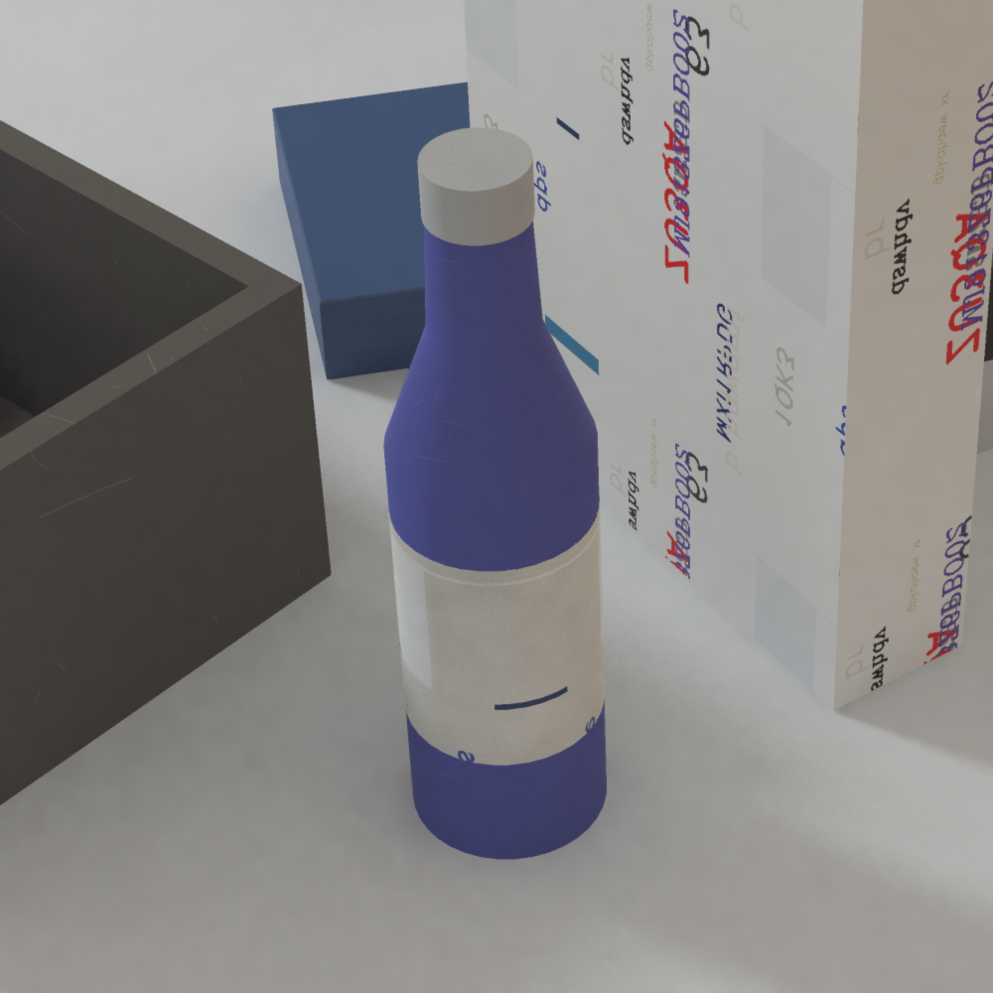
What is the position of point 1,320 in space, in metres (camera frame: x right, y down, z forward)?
(-0.175, -0.062, 1.054)

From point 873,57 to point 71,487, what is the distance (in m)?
0.271

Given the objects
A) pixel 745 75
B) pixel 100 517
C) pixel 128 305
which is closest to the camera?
pixel 745 75

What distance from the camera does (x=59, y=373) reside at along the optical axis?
3.424ft

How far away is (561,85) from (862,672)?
20.7cm

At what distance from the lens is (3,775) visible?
92.1 centimetres

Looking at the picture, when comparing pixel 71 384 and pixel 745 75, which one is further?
pixel 71 384

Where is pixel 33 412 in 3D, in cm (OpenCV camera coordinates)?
(-16.6, -3.0, 107.2)

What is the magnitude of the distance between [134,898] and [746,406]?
0.780 ft

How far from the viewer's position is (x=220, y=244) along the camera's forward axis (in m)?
0.945

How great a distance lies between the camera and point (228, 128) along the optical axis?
1.221 meters

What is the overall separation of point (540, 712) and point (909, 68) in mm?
212

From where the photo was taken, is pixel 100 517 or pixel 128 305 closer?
pixel 100 517

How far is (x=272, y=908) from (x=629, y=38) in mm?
280

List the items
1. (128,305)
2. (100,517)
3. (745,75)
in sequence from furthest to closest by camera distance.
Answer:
(128,305), (100,517), (745,75)

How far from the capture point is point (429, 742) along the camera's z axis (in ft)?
2.891

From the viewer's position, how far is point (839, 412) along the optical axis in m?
0.869

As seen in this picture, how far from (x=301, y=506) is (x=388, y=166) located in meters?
0.203

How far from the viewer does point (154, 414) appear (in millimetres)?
902

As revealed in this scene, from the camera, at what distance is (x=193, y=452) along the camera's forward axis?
92.3cm

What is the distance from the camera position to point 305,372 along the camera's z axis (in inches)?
37.29

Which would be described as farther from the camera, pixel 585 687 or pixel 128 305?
pixel 128 305

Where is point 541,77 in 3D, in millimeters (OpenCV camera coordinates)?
(14, -133, 947)
